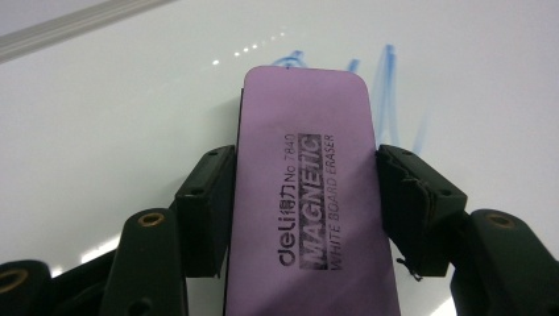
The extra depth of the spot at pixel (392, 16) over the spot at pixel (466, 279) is 117 mm.
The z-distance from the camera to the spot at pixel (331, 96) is 99 mm.
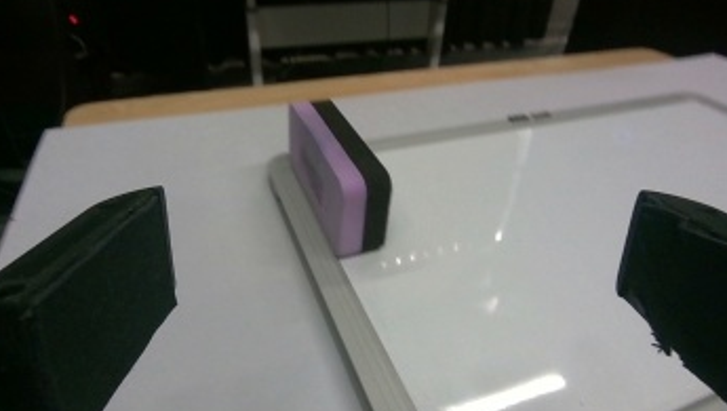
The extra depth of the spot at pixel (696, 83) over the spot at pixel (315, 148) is 273 mm.
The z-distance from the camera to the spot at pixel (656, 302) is 82 mm.
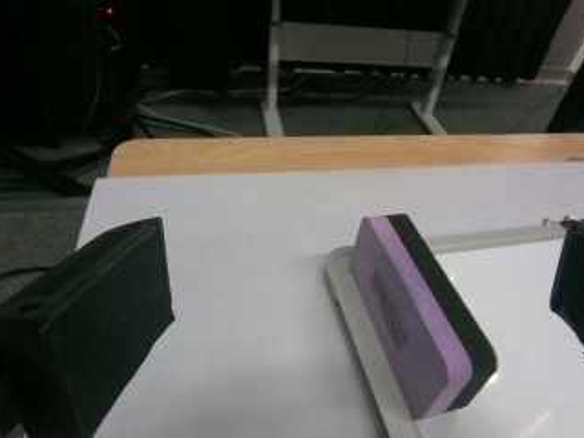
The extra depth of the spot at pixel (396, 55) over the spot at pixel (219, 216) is 1425 mm.
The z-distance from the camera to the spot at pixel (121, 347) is 74 mm.
